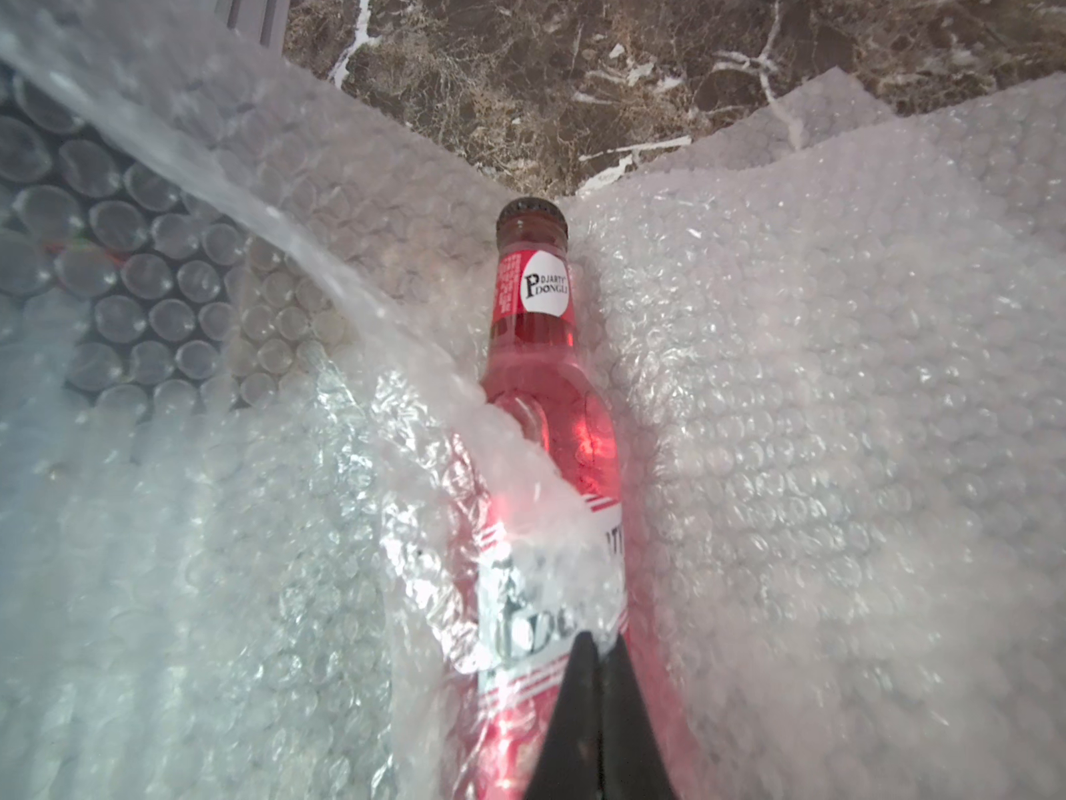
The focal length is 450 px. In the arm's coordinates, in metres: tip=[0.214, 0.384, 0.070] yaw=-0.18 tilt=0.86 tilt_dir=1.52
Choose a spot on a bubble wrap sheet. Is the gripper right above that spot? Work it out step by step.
Bubble wrap sheet: at (913, 342)
Going straight down, the gripper lands at: (625, 635)
Error right in the image ≈ 0.111 m
Error up in the image ≈ 0.094 m
Image right, in the arm's axes = (cos(yaw), sin(yaw)) = (cos(-0.18), sin(-0.18)) = (0.984, -0.179)
Image up, in the arm's axes = (-sin(yaw), cos(yaw)) = (0.179, 0.984)
Move = error right × image right + error up × image up = 0.111 × (0.984, -0.179) + 0.094 × (0.179, 0.984) = (0.126, 0.073) m
Goal = tip + move = (0.214, 0.384) + (0.126, 0.073) = (0.340, 0.457) m
Length of the move = √(0.126² + 0.073²) = 0.146 m
Lined up (within 0.02 m)? 0.146 ≥ 0.02, so no
